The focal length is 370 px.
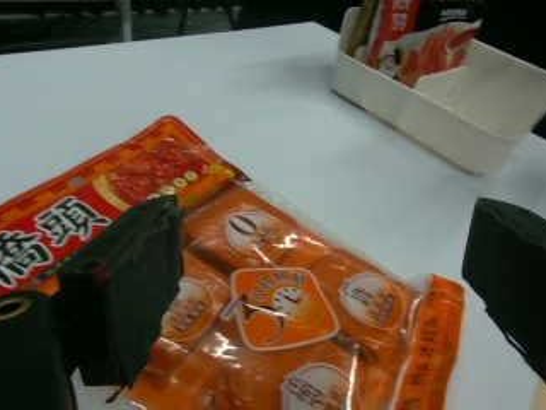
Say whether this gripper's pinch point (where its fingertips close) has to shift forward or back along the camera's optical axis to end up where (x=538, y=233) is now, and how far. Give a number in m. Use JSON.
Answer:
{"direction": "back", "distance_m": 0.037}

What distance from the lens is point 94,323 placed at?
0.212 feet

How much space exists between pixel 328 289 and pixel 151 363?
0.317 ft

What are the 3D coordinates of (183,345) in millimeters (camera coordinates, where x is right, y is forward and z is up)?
(-40, 169, -64)

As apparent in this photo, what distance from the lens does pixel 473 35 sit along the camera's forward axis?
1.375 ft

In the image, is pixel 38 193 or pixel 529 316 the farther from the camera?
pixel 38 193

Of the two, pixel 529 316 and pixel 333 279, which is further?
pixel 333 279

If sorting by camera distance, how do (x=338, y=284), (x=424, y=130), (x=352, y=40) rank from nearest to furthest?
(x=338, y=284) < (x=424, y=130) < (x=352, y=40)

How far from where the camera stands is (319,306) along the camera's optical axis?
0.19 meters

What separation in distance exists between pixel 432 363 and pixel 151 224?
6.57 inches

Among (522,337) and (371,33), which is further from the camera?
(371,33)

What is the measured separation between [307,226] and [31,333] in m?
0.21

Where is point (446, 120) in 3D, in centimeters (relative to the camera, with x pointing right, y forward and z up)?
(17.5, 36.5, 8.5)

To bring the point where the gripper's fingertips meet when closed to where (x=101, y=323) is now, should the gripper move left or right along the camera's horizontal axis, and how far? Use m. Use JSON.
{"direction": "left", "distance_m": 0.044}

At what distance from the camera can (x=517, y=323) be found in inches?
3.04

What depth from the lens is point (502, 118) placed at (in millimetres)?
438

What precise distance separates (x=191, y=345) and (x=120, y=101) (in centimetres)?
25.8

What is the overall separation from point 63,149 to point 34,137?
0.03 metres

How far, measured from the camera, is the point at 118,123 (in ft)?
1.05

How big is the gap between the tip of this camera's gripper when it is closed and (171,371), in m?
0.10

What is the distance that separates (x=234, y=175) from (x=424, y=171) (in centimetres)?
19.9

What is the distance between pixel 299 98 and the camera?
0.43 meters

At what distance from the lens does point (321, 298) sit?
0.652 feet

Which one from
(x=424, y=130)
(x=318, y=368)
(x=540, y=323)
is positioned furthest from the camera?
(x=424, y=130)

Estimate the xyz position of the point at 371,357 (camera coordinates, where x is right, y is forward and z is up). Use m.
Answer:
(0.049, 0.183, -0.077)

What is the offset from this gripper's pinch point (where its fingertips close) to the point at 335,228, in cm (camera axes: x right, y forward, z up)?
(3.2, 16.3, -1.0)

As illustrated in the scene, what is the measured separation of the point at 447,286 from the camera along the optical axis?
0.23 metres
